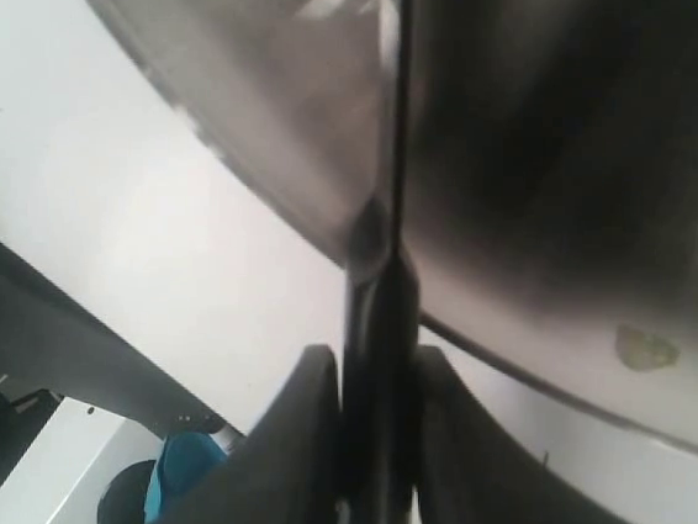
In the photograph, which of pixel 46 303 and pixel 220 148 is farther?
pixel 46 303

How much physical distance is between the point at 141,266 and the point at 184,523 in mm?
112

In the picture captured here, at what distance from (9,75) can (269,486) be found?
0.126 meters

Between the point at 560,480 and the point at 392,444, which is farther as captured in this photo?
the point at 392,444

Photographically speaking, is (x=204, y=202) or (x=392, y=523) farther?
(x=204, y=202)

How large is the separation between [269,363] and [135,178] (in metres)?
0.060

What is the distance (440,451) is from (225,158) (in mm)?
79

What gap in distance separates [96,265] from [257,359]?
55mm

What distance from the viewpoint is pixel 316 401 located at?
0.316 feet

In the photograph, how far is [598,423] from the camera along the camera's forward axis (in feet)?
0.414

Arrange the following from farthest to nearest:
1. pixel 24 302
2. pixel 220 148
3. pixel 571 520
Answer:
pixel 24 302, pixel 220 148, pixel 571 520

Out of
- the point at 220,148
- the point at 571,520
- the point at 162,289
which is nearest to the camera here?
the point at 571,520

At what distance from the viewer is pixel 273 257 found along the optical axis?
0.466ft

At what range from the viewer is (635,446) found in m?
0.125

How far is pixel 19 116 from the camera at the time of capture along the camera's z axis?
156mm

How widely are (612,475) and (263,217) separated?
0.094 m

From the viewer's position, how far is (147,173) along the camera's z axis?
0.478ft

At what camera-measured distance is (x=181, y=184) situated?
0.467ft

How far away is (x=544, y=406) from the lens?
0.131 m

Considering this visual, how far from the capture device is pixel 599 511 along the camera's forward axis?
6.6 cm

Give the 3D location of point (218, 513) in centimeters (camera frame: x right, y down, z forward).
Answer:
(-1.5, 2.8, 7.0)

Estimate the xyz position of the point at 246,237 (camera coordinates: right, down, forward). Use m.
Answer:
(-0.024, -0.006, 0.143)

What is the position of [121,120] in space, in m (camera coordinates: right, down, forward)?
(-0.052, -0.032, 0.140)
